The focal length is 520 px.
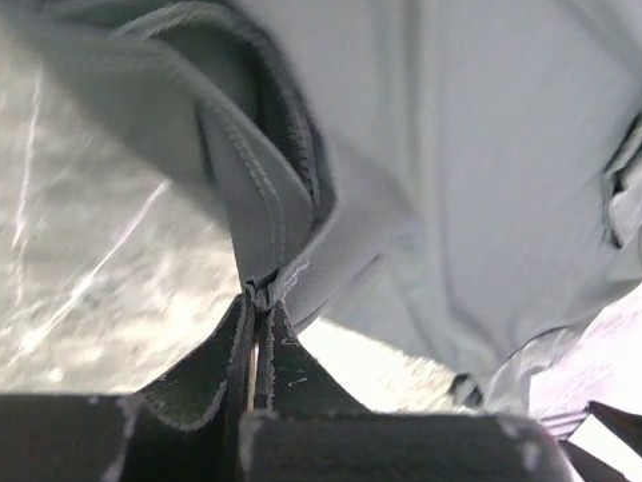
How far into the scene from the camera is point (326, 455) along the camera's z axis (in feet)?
0.103

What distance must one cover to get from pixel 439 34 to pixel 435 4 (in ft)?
0.044

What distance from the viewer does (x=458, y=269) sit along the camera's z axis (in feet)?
1.126

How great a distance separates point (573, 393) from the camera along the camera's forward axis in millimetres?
697

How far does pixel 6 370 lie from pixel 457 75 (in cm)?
23.1

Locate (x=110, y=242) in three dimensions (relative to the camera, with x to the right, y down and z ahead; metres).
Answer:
(-0.080, 0.000, 0.193)

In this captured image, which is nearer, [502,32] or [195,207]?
[195,207]

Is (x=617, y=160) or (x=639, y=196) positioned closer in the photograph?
(x=617, y=160)

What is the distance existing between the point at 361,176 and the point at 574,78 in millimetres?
143

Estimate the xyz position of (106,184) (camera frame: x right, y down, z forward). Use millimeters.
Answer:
(-76, -20, 179)

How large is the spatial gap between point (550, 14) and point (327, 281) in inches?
6.47

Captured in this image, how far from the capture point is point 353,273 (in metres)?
0.272

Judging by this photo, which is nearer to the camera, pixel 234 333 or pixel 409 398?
pixel 234 333

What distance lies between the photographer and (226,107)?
0.166m

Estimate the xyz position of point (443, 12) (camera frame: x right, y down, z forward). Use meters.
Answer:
(0.050, -0.093, 0.217)

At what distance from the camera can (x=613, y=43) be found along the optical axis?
0.955 feet

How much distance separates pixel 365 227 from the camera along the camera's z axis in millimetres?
254

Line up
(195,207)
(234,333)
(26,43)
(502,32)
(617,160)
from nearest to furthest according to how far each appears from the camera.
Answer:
(234,333) < (26,43) < (195,207) < (502,32) < (617,160)

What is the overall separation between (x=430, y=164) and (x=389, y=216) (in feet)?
0.110

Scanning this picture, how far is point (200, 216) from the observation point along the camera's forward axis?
210 millimetres

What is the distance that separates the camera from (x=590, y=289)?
49.1 centimetres

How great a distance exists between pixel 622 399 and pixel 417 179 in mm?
713

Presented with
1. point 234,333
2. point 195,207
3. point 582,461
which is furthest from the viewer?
point 582,461
